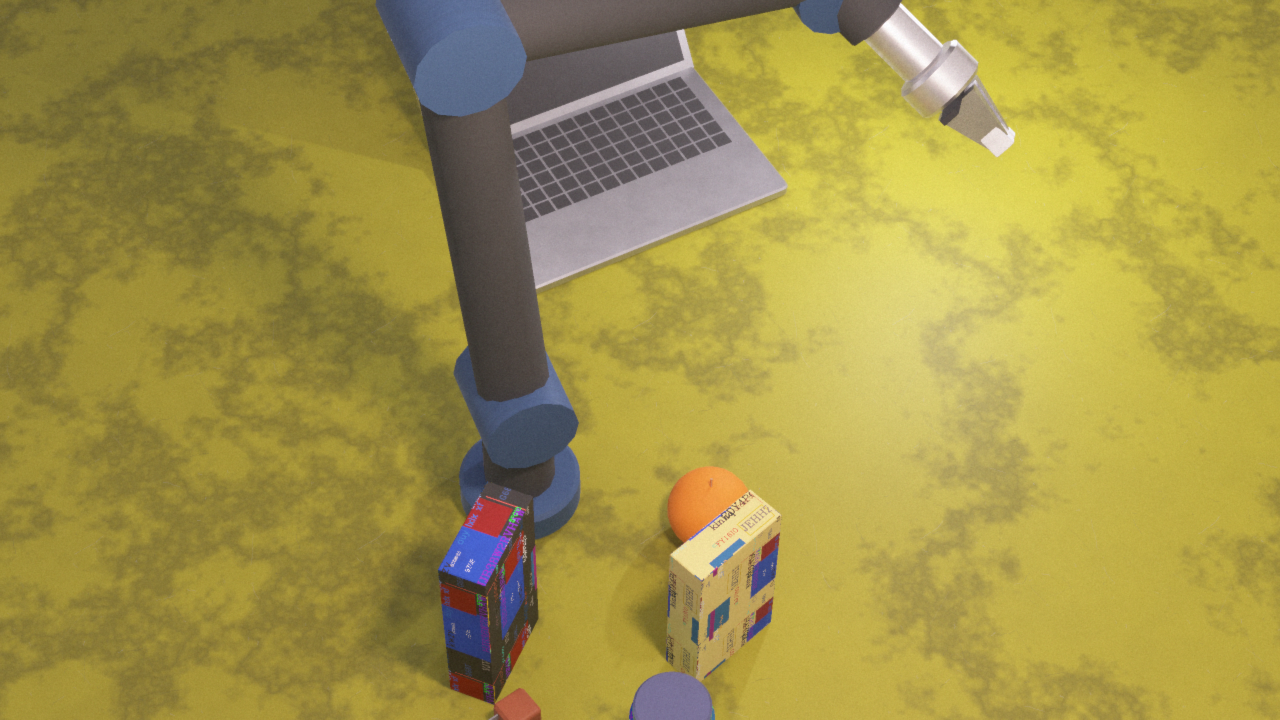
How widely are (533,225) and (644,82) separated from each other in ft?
0.777

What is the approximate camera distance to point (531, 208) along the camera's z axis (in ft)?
7.585

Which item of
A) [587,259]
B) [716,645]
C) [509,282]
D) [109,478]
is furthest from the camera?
[587,259]

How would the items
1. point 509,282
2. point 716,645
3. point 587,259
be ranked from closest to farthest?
point 509,282 → point 716,645 → point 587,259

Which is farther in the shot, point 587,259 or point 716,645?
point 587,259

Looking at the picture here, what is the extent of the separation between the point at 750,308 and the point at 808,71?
13.72 inches

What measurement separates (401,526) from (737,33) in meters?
0.742

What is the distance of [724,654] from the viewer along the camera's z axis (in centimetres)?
197.7

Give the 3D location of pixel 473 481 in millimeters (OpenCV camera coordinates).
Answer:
(-152, 111, 2066)

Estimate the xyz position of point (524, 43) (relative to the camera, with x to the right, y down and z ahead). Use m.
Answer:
(-0.084, -0.231, 1.651)

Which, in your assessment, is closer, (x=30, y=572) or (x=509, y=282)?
(x=509, y=282)

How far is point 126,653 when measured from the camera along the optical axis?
198.7 cm

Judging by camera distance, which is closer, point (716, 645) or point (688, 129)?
point (716, 645)

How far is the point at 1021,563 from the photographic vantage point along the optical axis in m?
2.057

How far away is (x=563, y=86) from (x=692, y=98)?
0.140m

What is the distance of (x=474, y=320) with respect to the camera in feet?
6.097

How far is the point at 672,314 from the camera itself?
2241 millimetres

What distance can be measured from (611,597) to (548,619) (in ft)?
0.199

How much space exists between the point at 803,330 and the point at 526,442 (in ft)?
1.264

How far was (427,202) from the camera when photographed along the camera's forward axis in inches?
91.88

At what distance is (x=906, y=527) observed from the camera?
2.081 m

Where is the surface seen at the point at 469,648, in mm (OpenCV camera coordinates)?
(-143, 243, 1900)

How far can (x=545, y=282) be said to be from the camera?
7.383 ft
